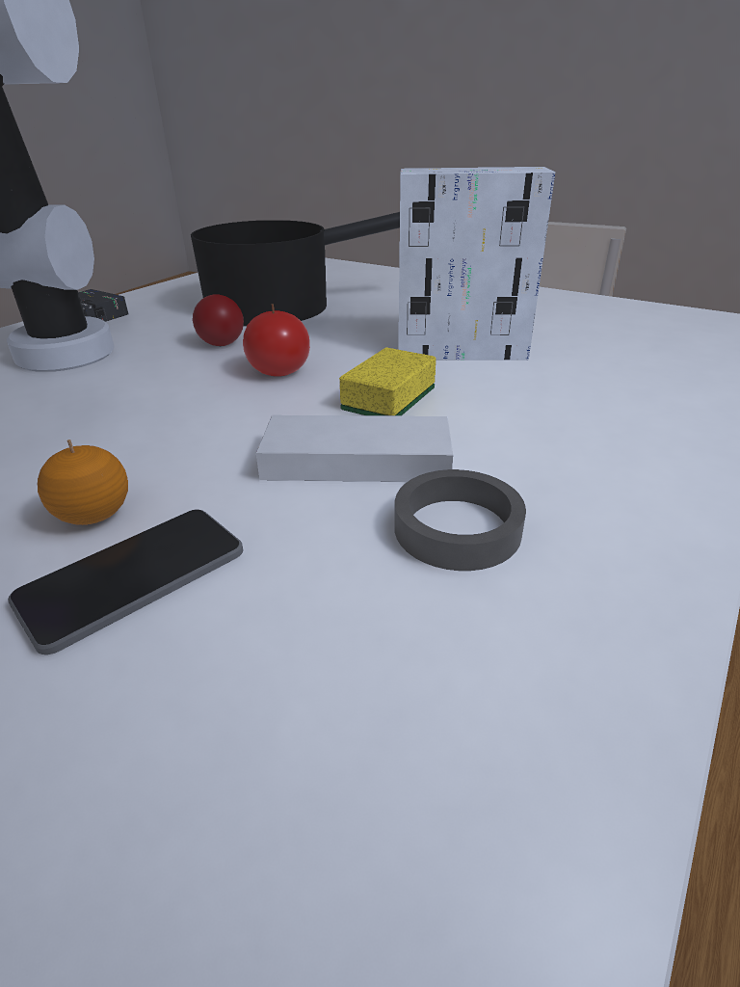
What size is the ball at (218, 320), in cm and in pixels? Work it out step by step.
Physical size ~ 6.3 cm
Opposite edges: (218, 295), (218, 345)
Apparent size = 345 - 295 = 50 px
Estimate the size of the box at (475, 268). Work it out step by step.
Physical size ~ 21.1 cm
Opposite edges: (475, 358), (477, 167)
Apparent size = sqrt((477 - 475)**2 + (358 - 167)**2) = 191 px
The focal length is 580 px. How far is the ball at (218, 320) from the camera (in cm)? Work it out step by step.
Distance from the camera = focal length * physical size / apparent size = 580 * 6.3 / 50 = 73.1 cm
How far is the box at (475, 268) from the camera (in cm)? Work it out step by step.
Distance from the camera = focal length * physical size / apparent size = 580 * 21.1 / 191 = 64.1 cm
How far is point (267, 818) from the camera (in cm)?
26.9
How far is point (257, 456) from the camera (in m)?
0.498
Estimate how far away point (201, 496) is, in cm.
49.2
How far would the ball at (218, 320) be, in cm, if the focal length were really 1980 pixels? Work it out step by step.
Distance from the camera = focal length * physical size / apparent size = 1980 * 6.3 / 50 = 249.5 cm
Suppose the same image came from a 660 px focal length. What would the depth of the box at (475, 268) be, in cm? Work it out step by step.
Distance from the camera = focal length * physical size / apparent size = 660 * 21.1 / 191 = 72.9 cm
